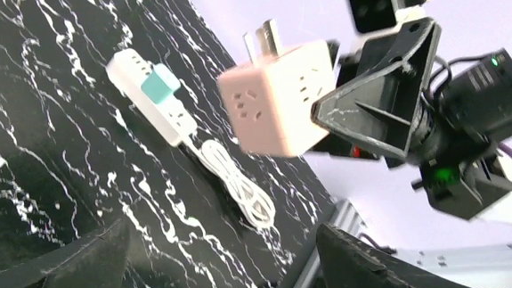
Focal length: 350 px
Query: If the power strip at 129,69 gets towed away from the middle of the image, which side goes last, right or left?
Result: right
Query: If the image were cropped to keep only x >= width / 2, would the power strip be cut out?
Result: yes
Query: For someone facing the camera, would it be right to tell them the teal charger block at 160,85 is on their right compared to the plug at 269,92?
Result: yes
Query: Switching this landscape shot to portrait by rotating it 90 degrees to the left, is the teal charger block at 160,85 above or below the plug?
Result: below
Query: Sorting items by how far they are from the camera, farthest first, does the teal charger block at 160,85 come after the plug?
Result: no
